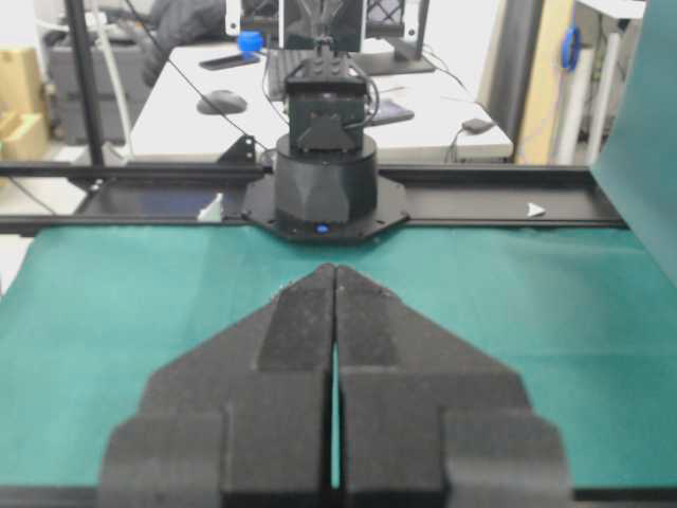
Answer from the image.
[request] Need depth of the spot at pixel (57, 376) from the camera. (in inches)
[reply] Approximately 22.9 inches.
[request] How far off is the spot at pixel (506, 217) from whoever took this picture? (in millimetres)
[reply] Approximately 857 millimetres.
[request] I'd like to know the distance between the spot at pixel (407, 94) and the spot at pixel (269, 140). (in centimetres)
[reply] Approximately 38.3 centimetres.
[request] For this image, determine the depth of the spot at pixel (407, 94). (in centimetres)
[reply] Approximately 135.9 centimetres.
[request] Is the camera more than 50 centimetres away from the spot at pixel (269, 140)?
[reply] Yep.
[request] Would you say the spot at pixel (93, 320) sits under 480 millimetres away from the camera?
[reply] Nope.
